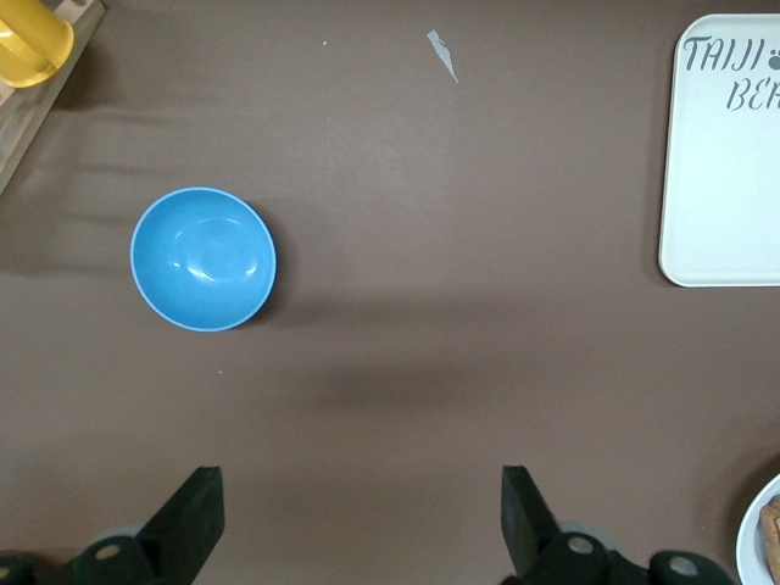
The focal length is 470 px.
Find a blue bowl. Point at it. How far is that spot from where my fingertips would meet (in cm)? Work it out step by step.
Where the fingertips would meet: at (364, 476), depth ~ 16.4 cm
Blue bowl: at (201, 246), depth ~ 47.4 cm
Ahead = object depth - fingertip depth = 47.4 - 16.4 = 31.0 cm
Right of the fingertips ~ -18.3 cm
Down from the fingertips ~ -11.4 cm
Distance = sqrt(ahead**2 + right**2 + down**2) = sqrt(31.0**2 + (-18.3)**2 + (-11.4)**2) = 37.8 cm
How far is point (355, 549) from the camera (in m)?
0.544
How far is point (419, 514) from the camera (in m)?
0.538
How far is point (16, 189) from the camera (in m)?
0.475
